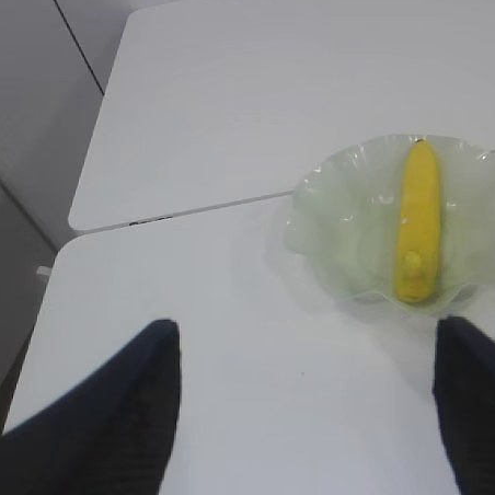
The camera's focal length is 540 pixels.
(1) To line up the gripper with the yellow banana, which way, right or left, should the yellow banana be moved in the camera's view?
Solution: left
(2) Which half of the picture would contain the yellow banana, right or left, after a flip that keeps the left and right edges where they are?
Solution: right
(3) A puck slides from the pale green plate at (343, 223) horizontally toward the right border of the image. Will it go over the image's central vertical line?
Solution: no
